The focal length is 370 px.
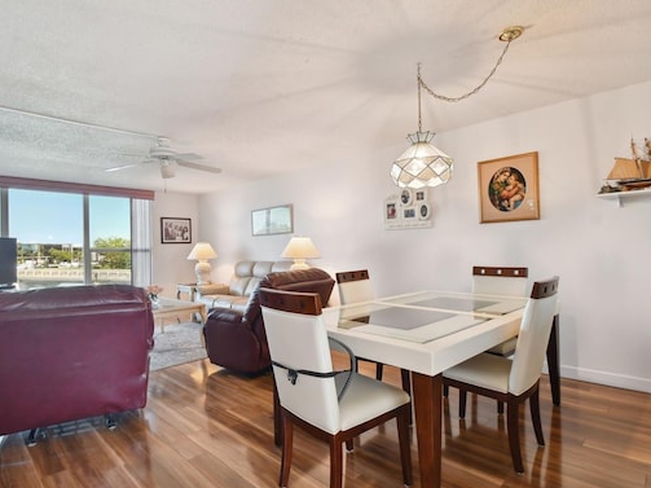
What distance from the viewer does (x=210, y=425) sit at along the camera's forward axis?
2478mm

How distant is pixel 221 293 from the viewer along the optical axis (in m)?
6.38

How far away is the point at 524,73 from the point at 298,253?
10.4 ft

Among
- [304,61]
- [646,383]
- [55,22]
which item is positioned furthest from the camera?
[646,383]

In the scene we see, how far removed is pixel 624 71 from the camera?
2.73 meters

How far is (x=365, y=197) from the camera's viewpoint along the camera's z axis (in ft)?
15.6

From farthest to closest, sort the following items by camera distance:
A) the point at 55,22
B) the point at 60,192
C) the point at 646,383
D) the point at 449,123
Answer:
the point at 60,192
the point at 449,123
the point at 646,383
the point at 55,22

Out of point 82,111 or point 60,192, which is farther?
point 60,192

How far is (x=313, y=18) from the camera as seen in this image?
195 centimetres

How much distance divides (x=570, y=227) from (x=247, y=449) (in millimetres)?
3080

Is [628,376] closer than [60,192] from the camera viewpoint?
Yes

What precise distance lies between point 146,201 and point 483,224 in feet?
19.0

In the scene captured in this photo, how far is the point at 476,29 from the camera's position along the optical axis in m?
2.09

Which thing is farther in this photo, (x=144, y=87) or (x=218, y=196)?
(x=218, y=196)

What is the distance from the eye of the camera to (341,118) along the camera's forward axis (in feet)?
11.4

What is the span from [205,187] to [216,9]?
5.20 m

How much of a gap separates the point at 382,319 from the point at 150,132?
9.75 feet

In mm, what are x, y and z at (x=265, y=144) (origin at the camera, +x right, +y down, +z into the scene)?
(-677, -1122, 4192)

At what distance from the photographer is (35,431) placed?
7.75ft

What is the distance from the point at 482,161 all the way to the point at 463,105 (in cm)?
70

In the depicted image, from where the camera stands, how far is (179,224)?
24.0 ft

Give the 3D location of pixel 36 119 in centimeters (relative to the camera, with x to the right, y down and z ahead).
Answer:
(-249, -107, 314)

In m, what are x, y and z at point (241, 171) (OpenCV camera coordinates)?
(-1.27, -1.09, 5.57)
